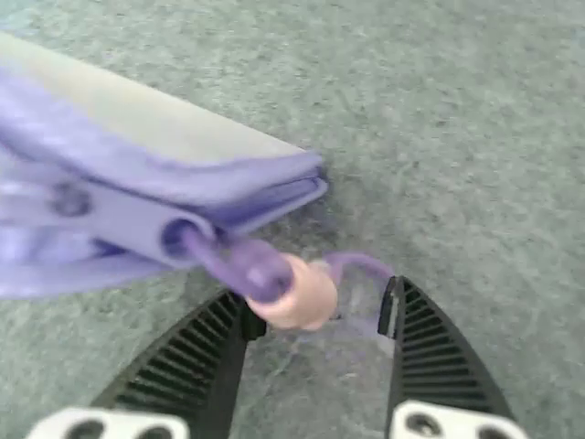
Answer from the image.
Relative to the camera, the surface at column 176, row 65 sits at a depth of 0.310 m.
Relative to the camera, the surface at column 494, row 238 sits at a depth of 0.233 m.
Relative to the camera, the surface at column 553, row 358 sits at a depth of 0.205 m.
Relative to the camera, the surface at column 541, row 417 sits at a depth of 0.195 m.
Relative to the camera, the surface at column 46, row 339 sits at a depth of 0.234 m.
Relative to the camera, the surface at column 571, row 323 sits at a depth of 0.211 m.
